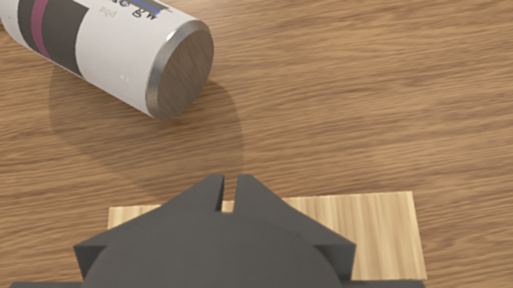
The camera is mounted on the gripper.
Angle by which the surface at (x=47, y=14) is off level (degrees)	28°
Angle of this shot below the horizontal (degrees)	72°
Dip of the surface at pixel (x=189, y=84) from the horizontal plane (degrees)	90°
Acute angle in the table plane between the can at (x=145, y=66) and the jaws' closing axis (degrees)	30°
